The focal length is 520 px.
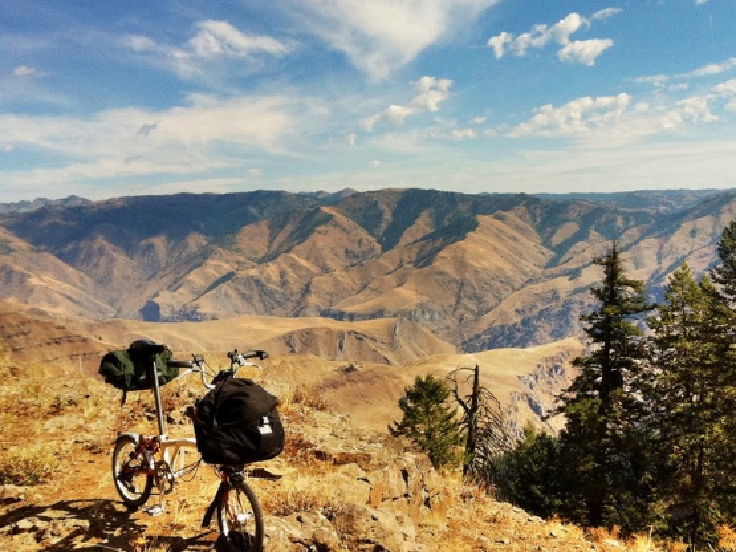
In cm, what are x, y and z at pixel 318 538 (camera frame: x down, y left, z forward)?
(338, 60, 674)

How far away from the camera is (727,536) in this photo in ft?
64.8

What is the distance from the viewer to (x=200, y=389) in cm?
1410

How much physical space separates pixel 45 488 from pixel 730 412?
88.2 ft

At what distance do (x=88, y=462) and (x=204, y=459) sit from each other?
545 centimetres

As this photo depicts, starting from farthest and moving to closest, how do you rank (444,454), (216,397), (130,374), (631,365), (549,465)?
(549,465) → (444,454) → (631,365) → (130,374) → (216,397)

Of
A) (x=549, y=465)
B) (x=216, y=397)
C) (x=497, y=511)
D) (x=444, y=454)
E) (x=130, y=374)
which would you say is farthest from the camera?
(x=549, y=465)

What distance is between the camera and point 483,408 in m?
24.5

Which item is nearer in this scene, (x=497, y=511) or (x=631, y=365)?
(x=497, y=511)

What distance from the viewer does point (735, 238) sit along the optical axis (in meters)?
25.7

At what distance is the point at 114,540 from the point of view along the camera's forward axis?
6794 mm

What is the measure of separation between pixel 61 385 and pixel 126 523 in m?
7.08

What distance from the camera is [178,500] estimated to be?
27.0ft

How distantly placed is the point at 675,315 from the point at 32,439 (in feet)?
83.3

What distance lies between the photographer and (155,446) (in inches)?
296

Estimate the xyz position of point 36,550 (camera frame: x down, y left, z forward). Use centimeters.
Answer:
(322, 385, 644)

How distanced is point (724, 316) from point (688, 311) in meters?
1.64

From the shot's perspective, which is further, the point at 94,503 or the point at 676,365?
the point at 676,365

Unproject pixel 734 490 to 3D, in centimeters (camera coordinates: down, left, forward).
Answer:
(1031, -1761, 2337)

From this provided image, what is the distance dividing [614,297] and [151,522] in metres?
22.3

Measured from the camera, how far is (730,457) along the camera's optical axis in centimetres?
2294

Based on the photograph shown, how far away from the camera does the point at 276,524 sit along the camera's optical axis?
6.67m

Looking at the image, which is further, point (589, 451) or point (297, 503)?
point (589, 451)
